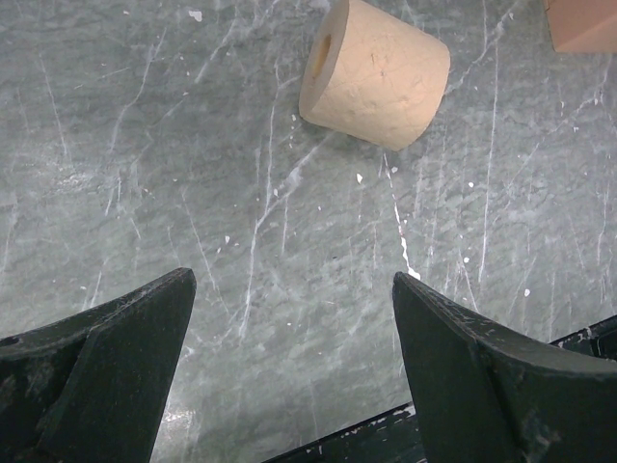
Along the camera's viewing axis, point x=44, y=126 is 0.312 meters out.
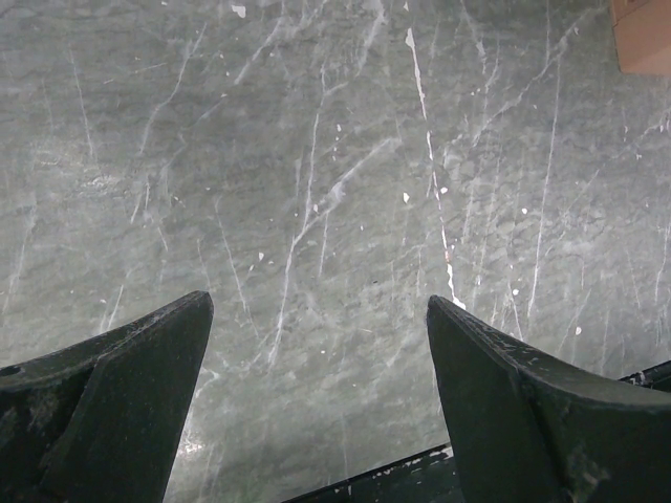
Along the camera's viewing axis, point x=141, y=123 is 0.328 meters out.
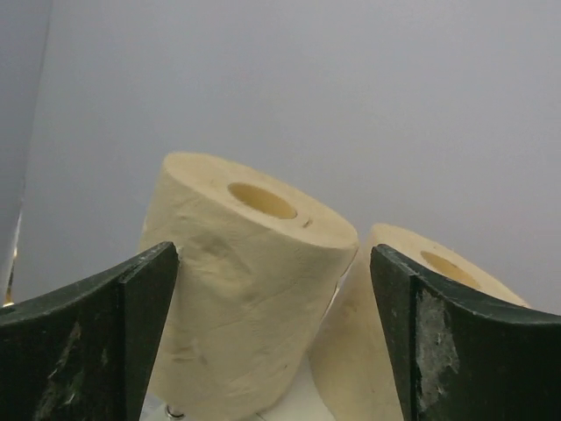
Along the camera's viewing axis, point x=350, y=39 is 0.343 meters out.
